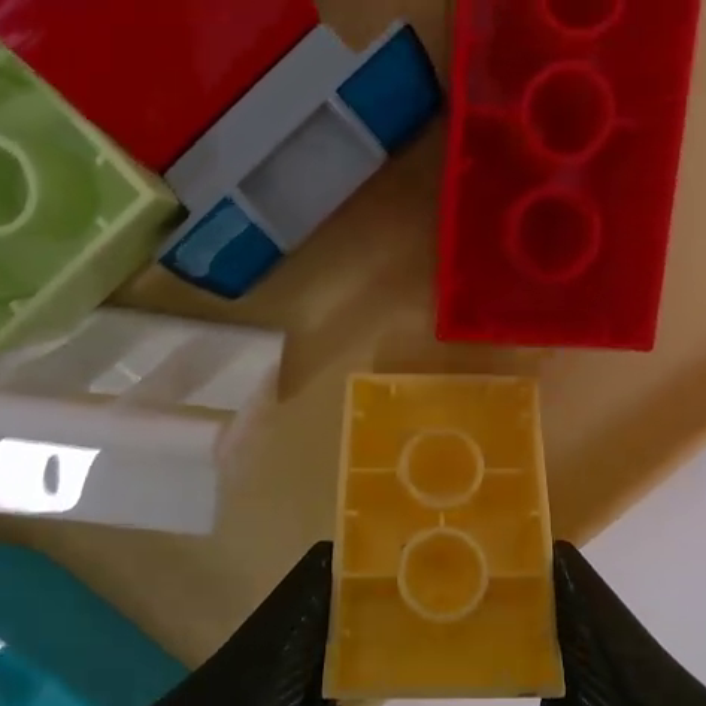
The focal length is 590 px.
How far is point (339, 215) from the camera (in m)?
0.101
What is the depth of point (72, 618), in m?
0.100
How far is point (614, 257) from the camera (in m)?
0.083
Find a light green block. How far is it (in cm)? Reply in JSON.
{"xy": [51, 215], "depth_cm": 7.7}
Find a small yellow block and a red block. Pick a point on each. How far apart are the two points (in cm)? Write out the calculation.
Small yellow block: pixel (442, 600), depth ≈ 8.0 cm
Red block: pixel (572, 88), depth ≈ 8.0 cm
Offset in the image plane ≈ 7.3 cm
Depth offset = 8.0 - 8.0 = 0.0 cm
Distance = √(offset in the image plane² + depth offset²) = √(7.3² + 0.0²) = 7.3 cm
